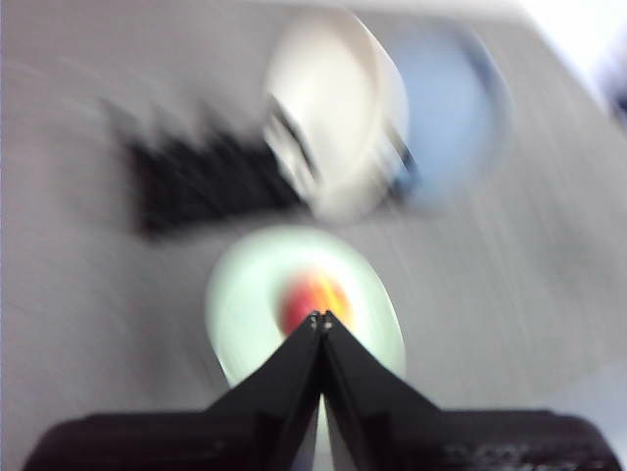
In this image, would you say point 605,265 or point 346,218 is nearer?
point 346,218

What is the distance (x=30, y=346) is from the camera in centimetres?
39.9

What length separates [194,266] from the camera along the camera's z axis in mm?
485

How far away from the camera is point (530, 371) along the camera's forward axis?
0.532 m

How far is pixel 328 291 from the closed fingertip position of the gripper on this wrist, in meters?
0.308

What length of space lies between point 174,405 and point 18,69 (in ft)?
1.571

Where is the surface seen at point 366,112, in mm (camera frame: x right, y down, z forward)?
(52, -139, 500)

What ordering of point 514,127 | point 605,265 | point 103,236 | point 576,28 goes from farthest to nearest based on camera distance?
point 576,28
point 514,127
point 605,265
point 103,236

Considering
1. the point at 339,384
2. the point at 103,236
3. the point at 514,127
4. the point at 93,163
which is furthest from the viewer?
the point at 514,127

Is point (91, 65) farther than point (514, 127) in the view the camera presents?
No

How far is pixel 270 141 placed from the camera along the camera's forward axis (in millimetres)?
586

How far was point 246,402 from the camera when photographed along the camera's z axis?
0.266 feet

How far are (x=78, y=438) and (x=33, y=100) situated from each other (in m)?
0.624

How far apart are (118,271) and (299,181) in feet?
0.767

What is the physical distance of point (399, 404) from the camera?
0.262ft

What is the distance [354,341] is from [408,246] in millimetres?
488

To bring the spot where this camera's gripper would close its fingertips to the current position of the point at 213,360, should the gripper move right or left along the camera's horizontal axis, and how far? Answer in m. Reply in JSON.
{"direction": "left", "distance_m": 0.105}

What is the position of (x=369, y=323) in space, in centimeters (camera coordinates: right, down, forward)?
(5.5, 9.7, 49.7)

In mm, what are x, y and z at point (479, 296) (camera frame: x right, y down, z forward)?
(203, 78, 571)

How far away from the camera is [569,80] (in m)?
0.945

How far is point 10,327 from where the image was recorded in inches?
15.86

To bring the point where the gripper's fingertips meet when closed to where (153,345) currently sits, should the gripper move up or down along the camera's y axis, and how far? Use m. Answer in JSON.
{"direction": "down", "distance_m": 0.078}

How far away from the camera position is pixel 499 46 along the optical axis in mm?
937

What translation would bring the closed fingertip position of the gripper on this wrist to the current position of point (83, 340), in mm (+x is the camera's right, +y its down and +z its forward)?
(-219, 70, 281)

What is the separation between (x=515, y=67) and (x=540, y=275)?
502 millimetres

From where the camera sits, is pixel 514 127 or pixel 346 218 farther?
pixel 514 127

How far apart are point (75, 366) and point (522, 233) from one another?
23.21 inches
